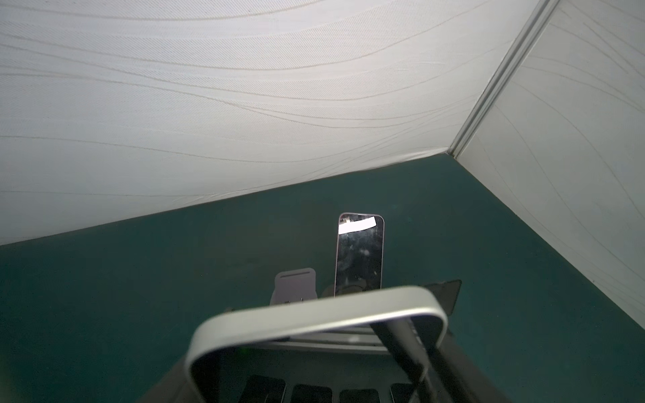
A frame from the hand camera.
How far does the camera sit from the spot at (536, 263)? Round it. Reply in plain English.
From the lens, the spot at (536, 263) is about 20 in away.
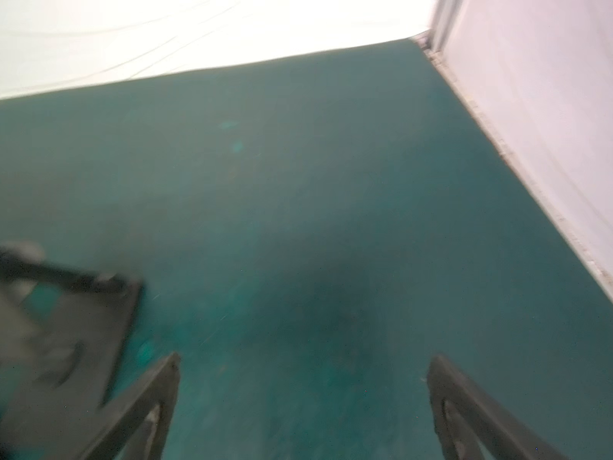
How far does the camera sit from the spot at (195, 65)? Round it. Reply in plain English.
From the lens, the spot at (195, 65) is about 16 in away.
